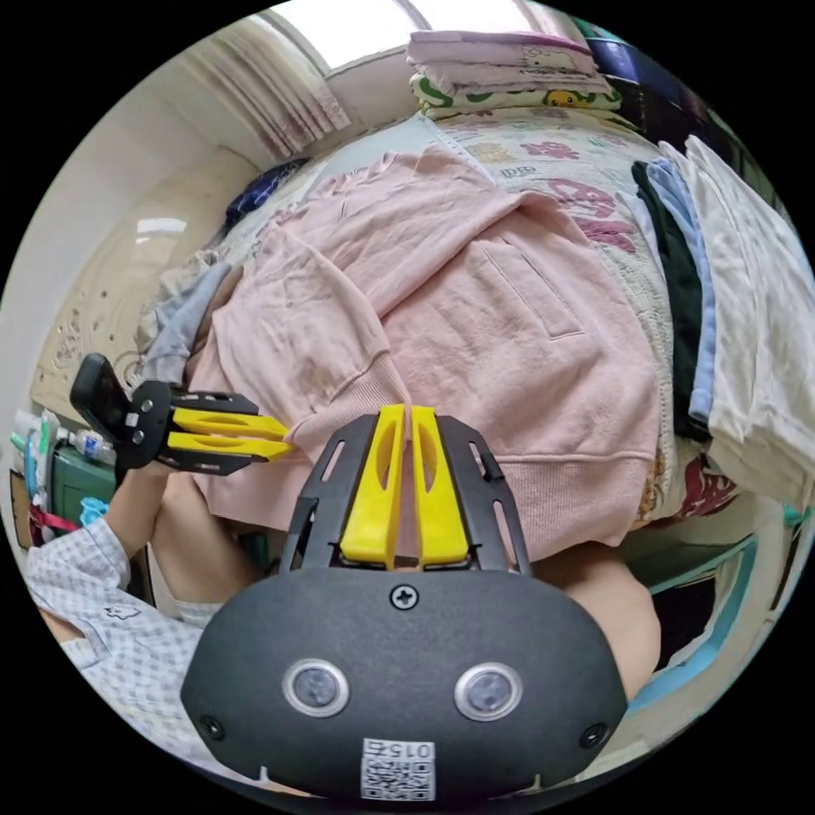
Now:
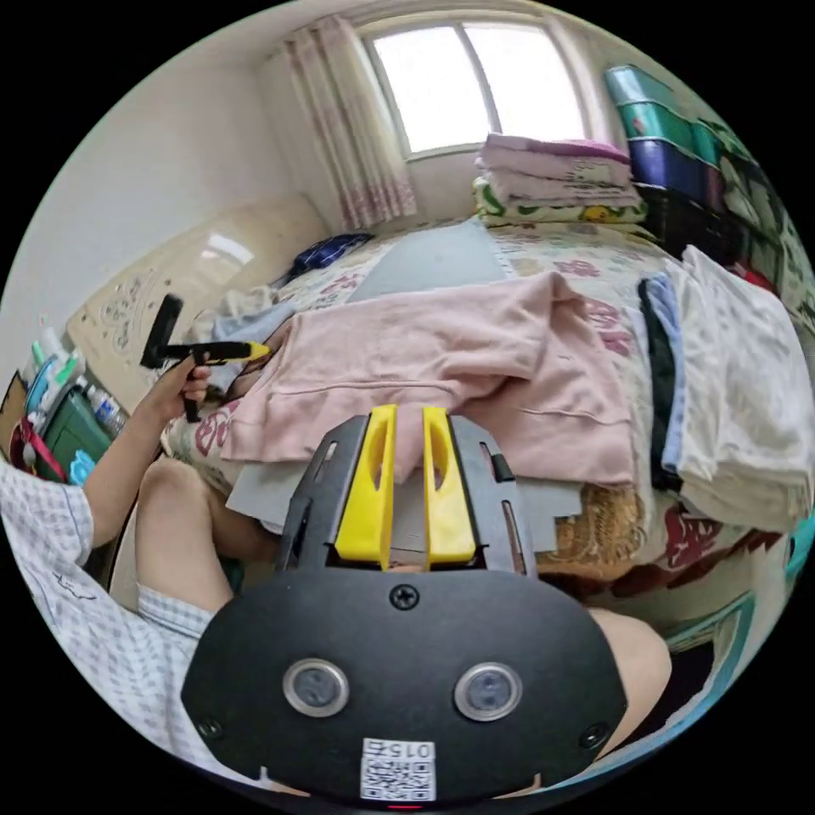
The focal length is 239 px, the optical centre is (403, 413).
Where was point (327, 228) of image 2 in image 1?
[255, 167]
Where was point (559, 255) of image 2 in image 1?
[525, 138]
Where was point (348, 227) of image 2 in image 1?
[278, 159]
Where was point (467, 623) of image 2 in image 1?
on the gripper
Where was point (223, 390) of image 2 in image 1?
[180, 385]
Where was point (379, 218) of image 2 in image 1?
[310, 139]
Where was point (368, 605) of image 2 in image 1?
on the gripper
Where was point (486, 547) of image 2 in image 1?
on the gripper
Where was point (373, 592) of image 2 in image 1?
on the gripper
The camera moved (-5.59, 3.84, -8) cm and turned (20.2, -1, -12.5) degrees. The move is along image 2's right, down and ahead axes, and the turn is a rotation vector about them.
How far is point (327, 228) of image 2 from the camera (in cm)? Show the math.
Same point in image 1: (255, 167)
Lens distortion: too large to triangulate
Depth by eye ≈ 216.0 cm
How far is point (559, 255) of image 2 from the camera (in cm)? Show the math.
Same point in image 1: (525, 138)
Lens distortion: too large to triangulate
Depth by eye ≈ 71.9 cm
